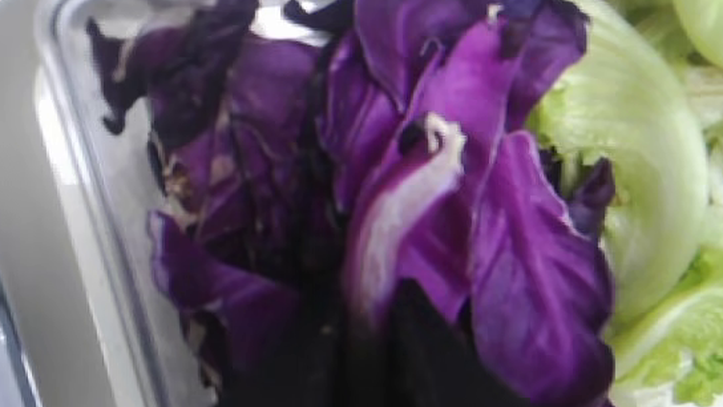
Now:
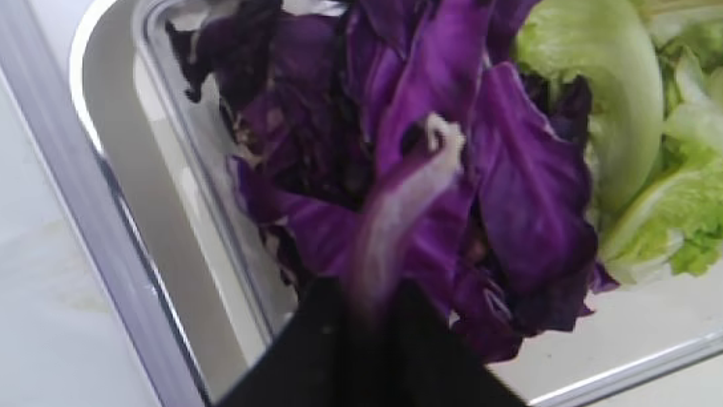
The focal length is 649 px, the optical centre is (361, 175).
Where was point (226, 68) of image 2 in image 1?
[165, 94]
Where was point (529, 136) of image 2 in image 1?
[542, 225]
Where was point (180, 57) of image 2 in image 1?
[101, 71]
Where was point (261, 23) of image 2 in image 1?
[220, 41]
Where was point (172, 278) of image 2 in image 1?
[49, 368]
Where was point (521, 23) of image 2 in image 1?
[549, 86]
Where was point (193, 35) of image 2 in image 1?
[124, 44]
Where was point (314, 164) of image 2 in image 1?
[266, 232]
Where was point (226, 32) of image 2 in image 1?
[172, 46]
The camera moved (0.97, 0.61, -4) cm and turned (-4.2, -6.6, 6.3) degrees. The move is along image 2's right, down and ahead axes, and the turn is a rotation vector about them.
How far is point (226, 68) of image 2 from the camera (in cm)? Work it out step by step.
In image 1: (165, 94)
Lens distortion: small
Without the rotation = (165, 94) rotated by (4.2, 6.6, -6.3) degrees = (232, 66)
Disparity in x = 232 − 226 = 6 px, too small to triangulate
Depth by eye ≈ 16.2 cm
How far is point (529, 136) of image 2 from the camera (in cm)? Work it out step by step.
In image 1: (542, 225)
Lens distortion: small
Without the rotation = (542, 225) rotated by (4.2, 6.6, -6.3) degrees = (627, 153)
Disparity in x = 627 − 529 = 98 px
Pixels from centre = 627 − 361 = 266 px
Depth = (focal length × move right − pixels from centre × move ahead) ÷ disparity = (649 × 0.97 − 266 × (-4)) ÷ 98 = (629.53 − (-1064)) ÷ 98 = 1693.53 ÷ 98 = 17.3 cm
